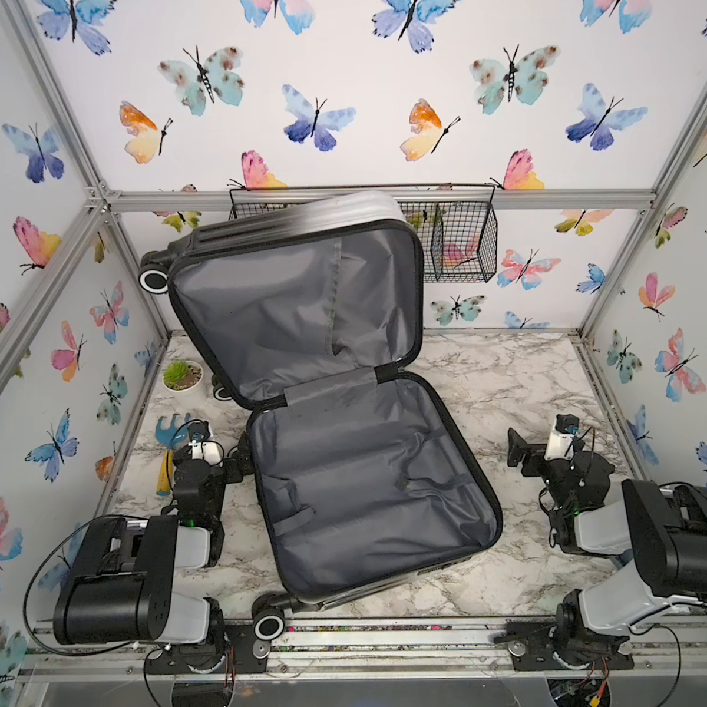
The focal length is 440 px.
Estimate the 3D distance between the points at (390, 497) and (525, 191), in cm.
71.2
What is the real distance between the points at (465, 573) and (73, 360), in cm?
88.3
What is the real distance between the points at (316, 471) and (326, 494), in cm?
5.2
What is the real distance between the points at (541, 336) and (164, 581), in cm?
109.3
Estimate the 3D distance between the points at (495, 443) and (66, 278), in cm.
93.3
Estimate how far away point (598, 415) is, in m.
1.066
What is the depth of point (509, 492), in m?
0.941
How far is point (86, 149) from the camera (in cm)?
87.6
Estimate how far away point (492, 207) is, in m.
0.928
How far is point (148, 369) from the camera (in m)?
1.214
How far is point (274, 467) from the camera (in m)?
0.950
